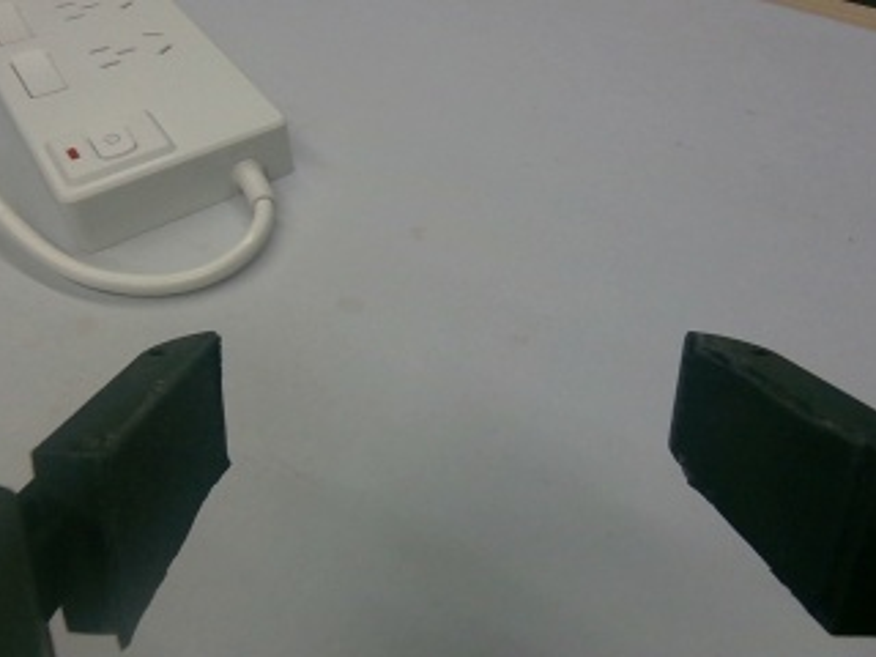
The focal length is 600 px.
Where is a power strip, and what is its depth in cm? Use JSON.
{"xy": [140, 116], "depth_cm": 22.0}
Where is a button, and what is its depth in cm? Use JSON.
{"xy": [34, 64], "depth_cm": 23.7}
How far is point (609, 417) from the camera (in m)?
0.185
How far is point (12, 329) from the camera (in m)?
0.191
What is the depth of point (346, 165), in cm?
24.8
